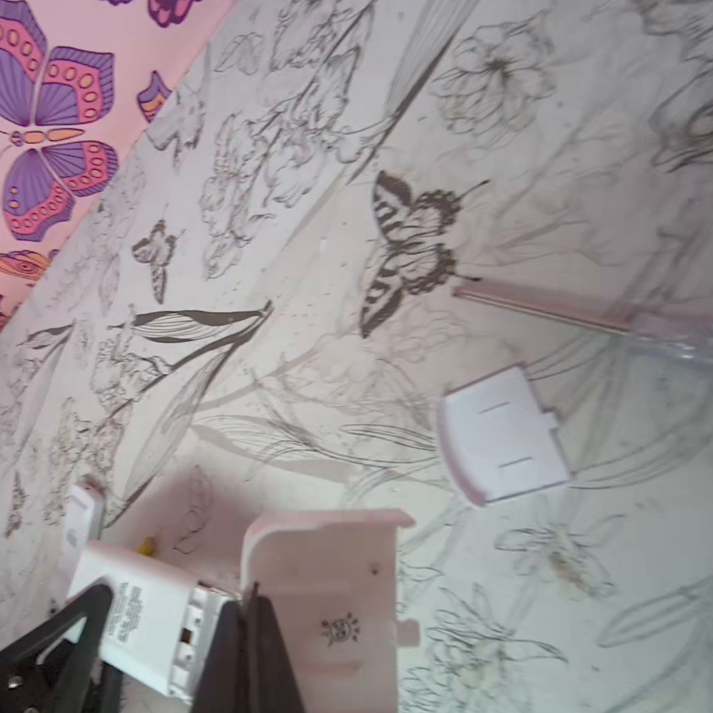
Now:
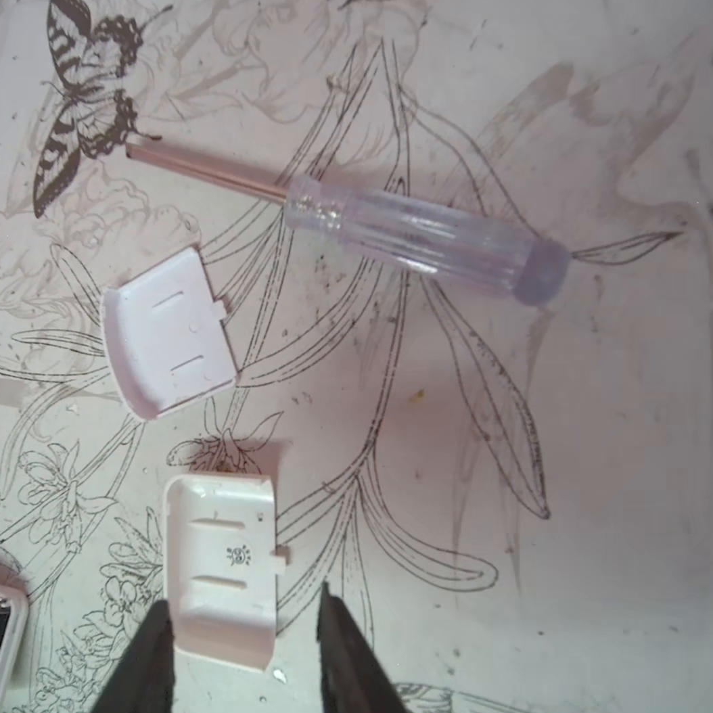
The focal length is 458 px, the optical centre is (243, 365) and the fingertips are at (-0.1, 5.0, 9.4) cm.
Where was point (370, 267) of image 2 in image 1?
out of view
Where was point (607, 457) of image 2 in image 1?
out of view
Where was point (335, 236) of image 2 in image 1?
[682, 363]
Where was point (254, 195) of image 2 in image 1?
[585, 326]
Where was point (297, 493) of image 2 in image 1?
[647, 593]
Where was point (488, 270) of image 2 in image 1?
out of view
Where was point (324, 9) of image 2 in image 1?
[650, 173]
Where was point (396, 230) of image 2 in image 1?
out of view
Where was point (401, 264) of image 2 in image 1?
out of view
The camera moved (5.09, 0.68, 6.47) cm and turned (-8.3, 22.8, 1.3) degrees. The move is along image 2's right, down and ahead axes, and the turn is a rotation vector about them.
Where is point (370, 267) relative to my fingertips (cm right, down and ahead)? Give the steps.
In image 1: out of view, so can't triangulate
Estimated depth ≈ 13.9 cm
Right of the camera ≈ 3.9 cm
Down from the camera ≈ -2.8 cm
From the fingertips = (right, down, depth) - fingertips = (3.9, -2.8, 13.9) - (-0.1, 5.0, 9.4) = (4.0, -7.8, 4.5) cm
If I closed now, would that point be between the fingertips? no
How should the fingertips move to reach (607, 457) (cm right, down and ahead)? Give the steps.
In image 1: out of view, so can't triangulate
Estimated depth ≈ 11.4 cm
Right of the camera = (x - centre x) * depth / focal length = (607 - 243) * 11.4 / 458 = 9.1 cm
Down from the camera = (y - centre y) * depth / focal length = (457 - 365) * 11.4 / 458 = 2.3 cm
From the fingertips = (right, down, depth) - fingertips = (9.1, 2.3, 11.4) - (-0.1, 5.0, 9.4) = (9.2, -2.7, 2.0) cm
If I closed now, would that point be between the fingertips? no
